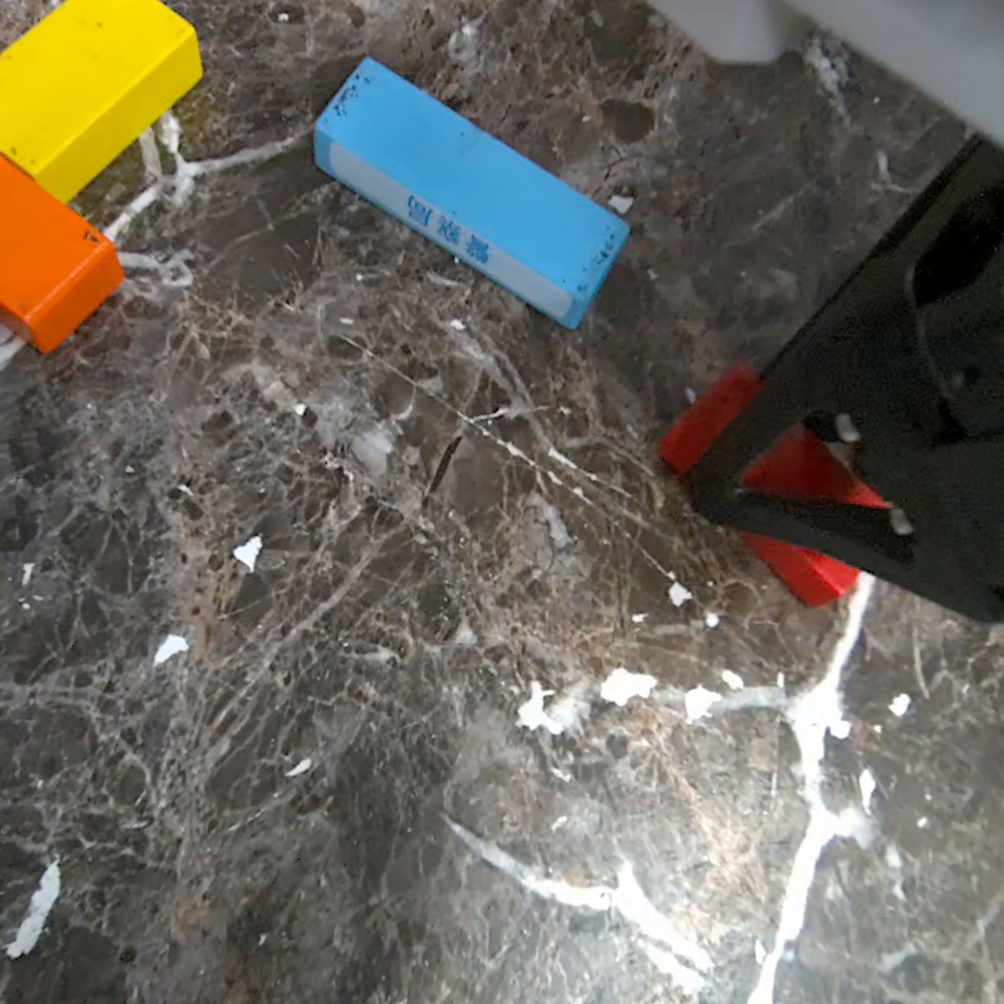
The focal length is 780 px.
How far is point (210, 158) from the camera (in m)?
0.22
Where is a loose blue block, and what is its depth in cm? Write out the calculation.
Pixel: (473, 190)
Endpoints: (328, 104), (605, 280)
Size in pixels = sqrt((605 - 328)^2 + (280 - 104)^2) = 328 px
Real size ≈ 8.7 cm
Depth = focal length * real size / size in pixels = 780 * 8.7 / 328 = 20.7 cm
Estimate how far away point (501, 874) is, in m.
0.18
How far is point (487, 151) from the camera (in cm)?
21.6
